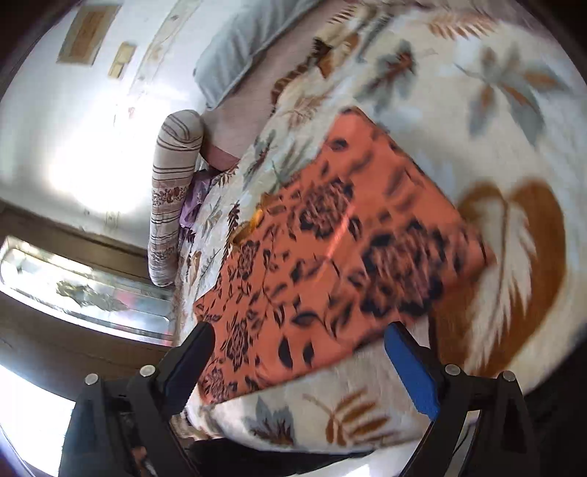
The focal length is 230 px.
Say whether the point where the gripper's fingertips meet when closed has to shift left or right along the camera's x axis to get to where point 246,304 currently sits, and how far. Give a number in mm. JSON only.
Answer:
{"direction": "left", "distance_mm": 73}

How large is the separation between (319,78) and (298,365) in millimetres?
554

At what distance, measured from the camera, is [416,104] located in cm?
18.4

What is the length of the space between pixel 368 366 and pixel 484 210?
0.15 meters

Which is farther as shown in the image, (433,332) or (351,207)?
(351,207)

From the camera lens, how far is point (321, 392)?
0.19 m

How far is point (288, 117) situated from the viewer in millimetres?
455

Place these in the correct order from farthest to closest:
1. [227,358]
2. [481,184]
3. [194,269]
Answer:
[194,269] > [227,358] > [481,184]

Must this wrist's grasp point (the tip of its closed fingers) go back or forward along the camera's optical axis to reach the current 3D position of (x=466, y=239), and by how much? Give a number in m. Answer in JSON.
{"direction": "back", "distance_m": 0.025}

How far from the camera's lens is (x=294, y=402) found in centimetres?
21.4

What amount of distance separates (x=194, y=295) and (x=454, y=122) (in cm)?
72.4

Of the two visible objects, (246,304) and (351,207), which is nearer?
(351,207)

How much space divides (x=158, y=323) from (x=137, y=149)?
940 millimetres

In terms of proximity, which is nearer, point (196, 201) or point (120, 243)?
point (196, 201)

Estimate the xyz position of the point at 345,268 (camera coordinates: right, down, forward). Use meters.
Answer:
(0.039, 0.008, 0.183)

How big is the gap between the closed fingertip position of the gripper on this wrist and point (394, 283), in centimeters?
6.8

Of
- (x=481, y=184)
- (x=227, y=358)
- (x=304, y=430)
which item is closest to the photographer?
(x=481, y=184)

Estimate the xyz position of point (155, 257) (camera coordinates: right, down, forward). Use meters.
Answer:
(-0.582, -0.003, 0.799)

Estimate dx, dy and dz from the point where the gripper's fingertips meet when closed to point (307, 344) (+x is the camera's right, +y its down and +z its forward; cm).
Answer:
(0.7, 3.7, 5.5)

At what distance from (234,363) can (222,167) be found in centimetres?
65.1

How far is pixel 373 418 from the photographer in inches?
5.79

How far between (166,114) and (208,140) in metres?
0.37

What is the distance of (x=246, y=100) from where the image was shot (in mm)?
528

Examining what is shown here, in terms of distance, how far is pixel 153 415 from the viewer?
0.04 metres

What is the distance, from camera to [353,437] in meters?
0.16

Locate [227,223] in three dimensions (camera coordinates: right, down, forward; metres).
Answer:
(-0.179, -0.089, 0.554)

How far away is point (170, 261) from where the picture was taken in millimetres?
866
